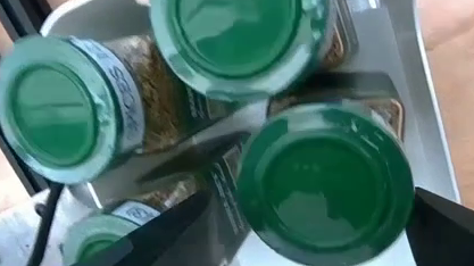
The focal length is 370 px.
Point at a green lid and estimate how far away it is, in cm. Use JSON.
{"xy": [326, 183], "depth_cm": 8.3}
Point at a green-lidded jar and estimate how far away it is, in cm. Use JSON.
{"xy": [244, 2], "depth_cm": 8.2}
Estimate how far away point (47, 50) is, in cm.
10.0
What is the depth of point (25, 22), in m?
0.203
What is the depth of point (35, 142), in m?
0.110
